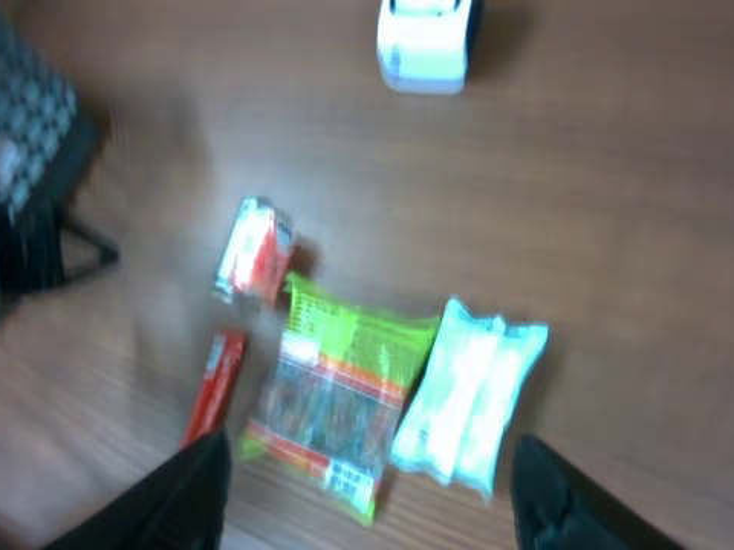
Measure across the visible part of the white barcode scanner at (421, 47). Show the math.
True size ≈ 9.2 cm
Endpoints: (378, 47), (471, 47)
Size in pixels = 471 - 378 = 93 px
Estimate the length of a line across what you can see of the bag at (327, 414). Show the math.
True size ≈ 14.4 cm
Endpoints: (309, 476), (360, 309)
Size in pixels = √((360 - 309)² + (476 - 309)²) = 175 px
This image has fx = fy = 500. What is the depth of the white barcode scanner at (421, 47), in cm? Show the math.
Depth = focal length · true size / size in pixels = 500 · 9.2 / 93 = 49.5 cm
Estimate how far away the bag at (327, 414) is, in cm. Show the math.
Depth = focal length · true size / size in pixels = 500 · 14.4 / 175 = 41.1 cm
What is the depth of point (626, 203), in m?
0.404
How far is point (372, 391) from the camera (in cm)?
39.1
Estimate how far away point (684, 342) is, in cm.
35.8
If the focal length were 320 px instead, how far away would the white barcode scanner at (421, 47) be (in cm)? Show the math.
Depth = focal length · true size / size in pixels = 320 · 9.2 / 93 = 31.7 cm
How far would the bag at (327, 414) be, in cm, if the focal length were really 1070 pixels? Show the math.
Depth = focal length · true size / size in pixels = 1070 · 14.4 / 175 = 88.0 cm
